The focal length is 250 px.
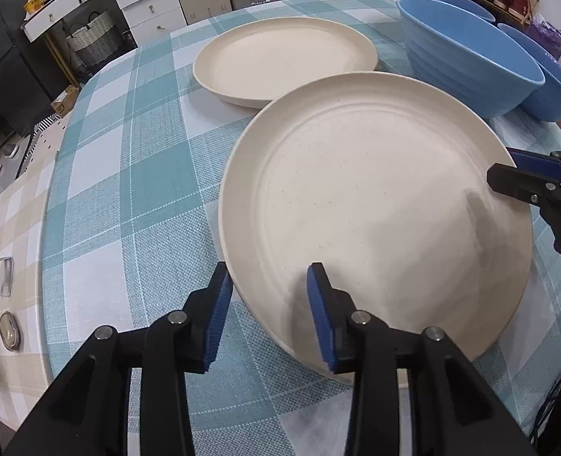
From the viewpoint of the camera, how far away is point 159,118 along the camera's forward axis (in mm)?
251

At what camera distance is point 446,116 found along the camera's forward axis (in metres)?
0.168

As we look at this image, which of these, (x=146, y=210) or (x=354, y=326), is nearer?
(x=354, y=326)

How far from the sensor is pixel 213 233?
185mm

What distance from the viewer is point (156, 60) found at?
329 mm

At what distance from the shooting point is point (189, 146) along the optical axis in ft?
0.739

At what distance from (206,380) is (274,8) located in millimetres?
628

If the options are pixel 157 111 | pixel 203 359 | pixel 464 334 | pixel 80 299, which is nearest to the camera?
pixel 203 359

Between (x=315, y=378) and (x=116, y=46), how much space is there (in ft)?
7.910

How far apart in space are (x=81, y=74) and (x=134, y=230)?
214.8cm

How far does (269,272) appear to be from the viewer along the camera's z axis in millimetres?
149

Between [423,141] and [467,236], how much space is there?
0.087 meters

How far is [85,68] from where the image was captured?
121.1 cm

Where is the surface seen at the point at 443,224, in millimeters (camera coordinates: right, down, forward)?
(122, 0, 159)

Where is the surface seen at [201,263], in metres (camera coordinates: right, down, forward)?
(-0.058, 0.027, 0.176)

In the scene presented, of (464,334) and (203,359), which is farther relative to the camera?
(464,334)

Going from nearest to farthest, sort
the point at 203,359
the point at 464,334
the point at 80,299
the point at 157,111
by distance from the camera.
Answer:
the point at 203,359 < the point at 464,334 < the point at 80,299 < the point at 157,111

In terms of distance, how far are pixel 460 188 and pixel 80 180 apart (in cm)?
39.5

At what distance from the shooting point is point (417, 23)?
0.145 metres

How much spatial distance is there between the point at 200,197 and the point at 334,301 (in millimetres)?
148

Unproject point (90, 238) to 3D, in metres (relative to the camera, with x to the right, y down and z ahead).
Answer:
(-0.186, 0.015, 0.193)

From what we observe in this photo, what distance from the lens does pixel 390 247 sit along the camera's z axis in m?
0.159
